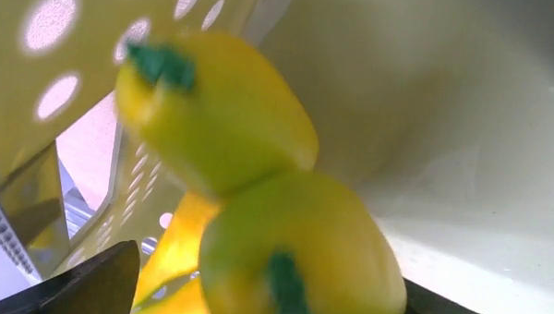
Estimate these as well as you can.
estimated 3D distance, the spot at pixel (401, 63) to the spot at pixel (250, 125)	0.049 meters
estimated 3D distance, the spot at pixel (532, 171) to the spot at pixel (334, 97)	0.060 meters
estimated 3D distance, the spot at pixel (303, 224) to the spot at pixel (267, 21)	0.065 meters
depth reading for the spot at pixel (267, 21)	0.117 meters
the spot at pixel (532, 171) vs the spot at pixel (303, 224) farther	the spot at pixel (532, 171)
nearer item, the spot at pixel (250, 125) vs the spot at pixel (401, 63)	the spot at pixel (250, 125)
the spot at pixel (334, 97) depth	0.127 meters
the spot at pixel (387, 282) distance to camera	0.084 meters
